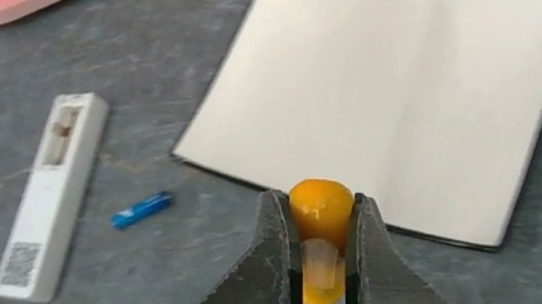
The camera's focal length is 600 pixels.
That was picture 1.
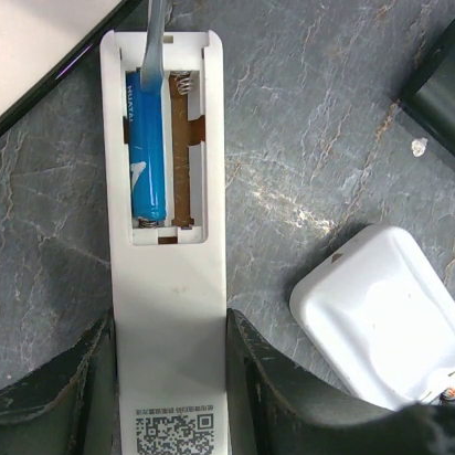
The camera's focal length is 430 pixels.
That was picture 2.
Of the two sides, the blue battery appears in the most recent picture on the left.
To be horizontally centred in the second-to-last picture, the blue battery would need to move right.
